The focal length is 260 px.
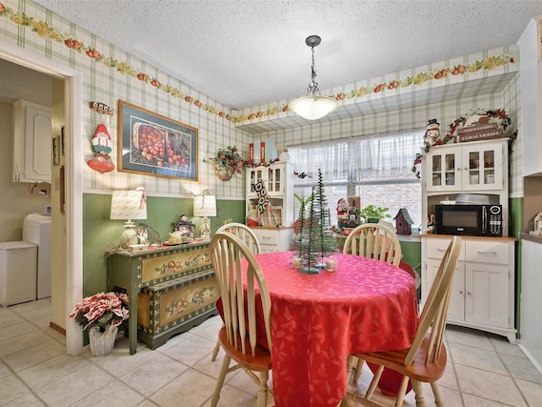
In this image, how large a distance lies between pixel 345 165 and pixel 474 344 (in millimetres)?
2285

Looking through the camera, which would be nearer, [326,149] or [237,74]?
[237,74]

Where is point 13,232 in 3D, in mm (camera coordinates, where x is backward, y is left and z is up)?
(-3528, 3442, -383)

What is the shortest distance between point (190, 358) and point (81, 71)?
8.00 ft

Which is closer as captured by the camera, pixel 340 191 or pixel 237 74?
pixel 237 74

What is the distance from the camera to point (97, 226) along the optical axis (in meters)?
2.23

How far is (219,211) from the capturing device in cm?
350

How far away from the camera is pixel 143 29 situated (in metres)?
2.11

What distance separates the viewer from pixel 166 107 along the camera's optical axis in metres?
2.80

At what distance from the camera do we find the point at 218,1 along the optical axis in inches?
71.0

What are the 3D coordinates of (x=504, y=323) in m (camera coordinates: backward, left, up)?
(-2.18, -2.01, -1.03)

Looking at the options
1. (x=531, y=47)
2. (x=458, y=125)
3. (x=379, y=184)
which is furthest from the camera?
(x=379, y=184)

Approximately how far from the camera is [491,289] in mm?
2239

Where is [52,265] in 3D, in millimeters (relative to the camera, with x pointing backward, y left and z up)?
(-2459, 2041, -580)

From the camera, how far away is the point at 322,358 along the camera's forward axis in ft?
3.45

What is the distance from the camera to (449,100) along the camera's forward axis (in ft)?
9.30

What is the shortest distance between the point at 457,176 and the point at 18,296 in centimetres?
507

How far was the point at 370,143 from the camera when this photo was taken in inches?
131

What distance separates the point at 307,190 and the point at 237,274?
2752 mm

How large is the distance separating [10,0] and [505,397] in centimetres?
404

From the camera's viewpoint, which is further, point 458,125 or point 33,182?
point 33,182

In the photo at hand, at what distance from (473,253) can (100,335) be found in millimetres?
3237

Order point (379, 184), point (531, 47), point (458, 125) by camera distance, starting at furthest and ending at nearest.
point (379, 184) → point (458, 125) → point (531, 47)
